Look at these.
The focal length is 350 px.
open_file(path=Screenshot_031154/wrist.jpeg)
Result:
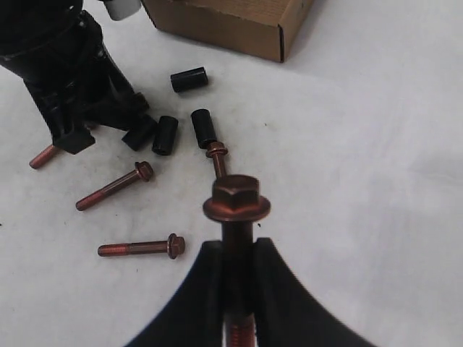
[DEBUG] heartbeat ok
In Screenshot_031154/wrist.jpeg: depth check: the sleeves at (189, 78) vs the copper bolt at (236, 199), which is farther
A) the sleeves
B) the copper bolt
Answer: A
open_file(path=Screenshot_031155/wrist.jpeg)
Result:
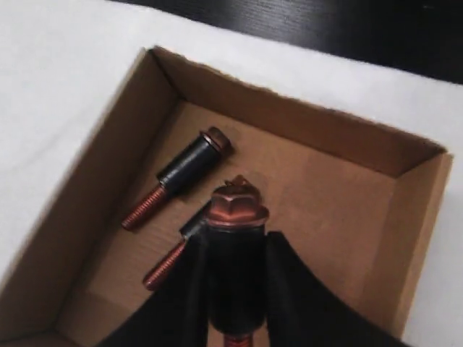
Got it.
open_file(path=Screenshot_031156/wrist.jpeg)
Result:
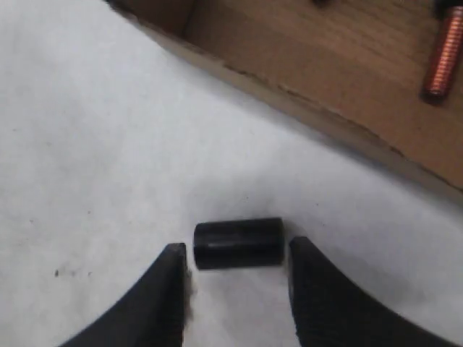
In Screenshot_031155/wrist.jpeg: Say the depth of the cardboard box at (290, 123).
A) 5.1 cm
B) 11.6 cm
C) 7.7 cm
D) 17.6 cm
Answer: D
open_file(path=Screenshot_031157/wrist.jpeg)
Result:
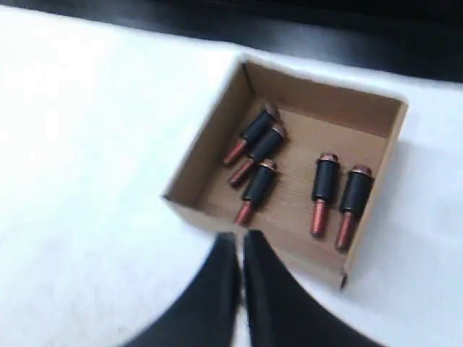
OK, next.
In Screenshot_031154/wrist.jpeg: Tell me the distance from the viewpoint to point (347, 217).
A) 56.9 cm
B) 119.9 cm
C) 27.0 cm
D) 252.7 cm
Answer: C
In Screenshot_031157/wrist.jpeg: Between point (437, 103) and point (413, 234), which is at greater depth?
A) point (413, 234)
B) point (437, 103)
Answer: B
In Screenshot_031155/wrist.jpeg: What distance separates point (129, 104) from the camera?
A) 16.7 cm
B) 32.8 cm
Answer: A
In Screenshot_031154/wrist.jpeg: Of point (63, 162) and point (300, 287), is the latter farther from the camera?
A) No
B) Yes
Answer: A
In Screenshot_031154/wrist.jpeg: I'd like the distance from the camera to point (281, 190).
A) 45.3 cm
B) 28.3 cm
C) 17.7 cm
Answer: B
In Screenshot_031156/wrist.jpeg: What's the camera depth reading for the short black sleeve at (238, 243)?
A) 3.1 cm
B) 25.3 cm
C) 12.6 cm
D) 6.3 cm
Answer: C
